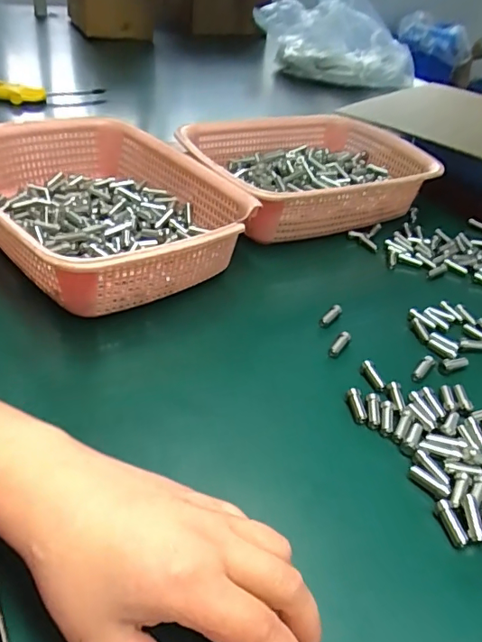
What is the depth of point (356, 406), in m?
0.371
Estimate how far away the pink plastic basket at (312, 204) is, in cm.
63.8
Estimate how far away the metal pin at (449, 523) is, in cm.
30.7
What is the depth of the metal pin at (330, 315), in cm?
46.1
